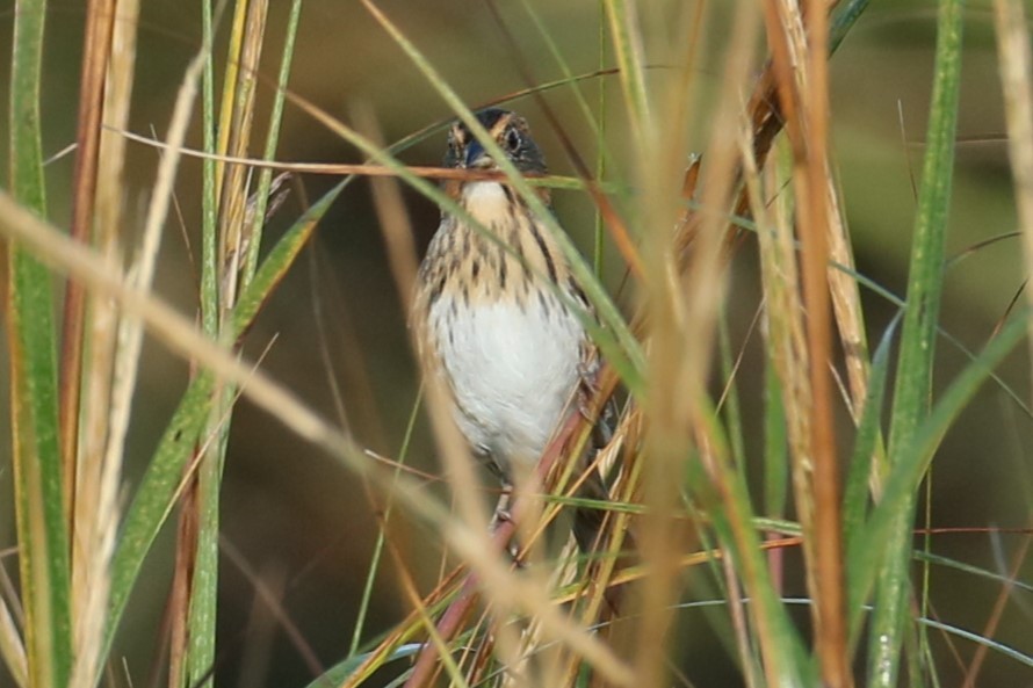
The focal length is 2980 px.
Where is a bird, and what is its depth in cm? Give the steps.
Location: (504, 313)
Edge pixels: (476, 115), (584, 550)
Span in pixels = √((584 - 476)² + (550 - 115)²) = 448 px
Actual span ≈ 11.3 cm
Distance from the camera = focal length × actual span / span in pixels = 2980 × 11.3 / 448 = 75.2 cm
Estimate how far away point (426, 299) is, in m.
0.764
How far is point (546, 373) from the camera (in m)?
0.755
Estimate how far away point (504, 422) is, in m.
0.774
